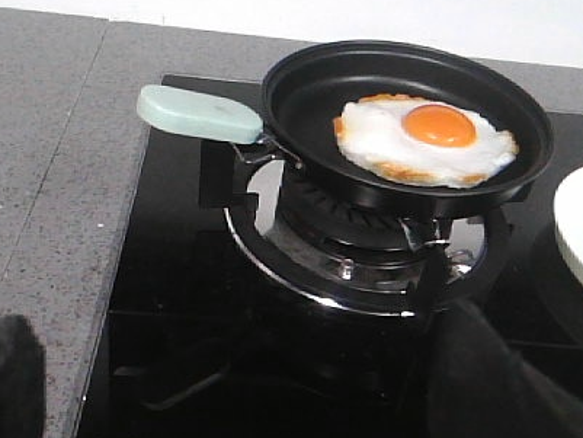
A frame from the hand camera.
Guess how far the surface at <163, 195> is from the lens. (in centimeters) No need to be exact. Digits only.

46

If I drew a straight line from the surface at <570, 134> to the surface at <497, 32>, how long would it be, in centimeters? No need to be exact. Digits only.

15

how far is the surface at <185, 195> from the surface at <253, 261> in real life
(in centimeters) No need to be exact. Digits only.

8

Which has the larger distance to the camera, the surface at <509, 154> or the surface at <61, 409>?

surface at <509, 154>

Which is closer to the camera if you compare the surface at <253, 261> and the surface at <497, 32>?

surface at <253, 261>

Compare the depth of the surface at <570, 134> and the surface at <185, 195>. Which is farther?

surface at <570, 134>

If you stretched a string from the surface at <509, 154> straight to the surface at <163, 195>, how long would it be, in centimeters? No need to be exact. Digits only.

21

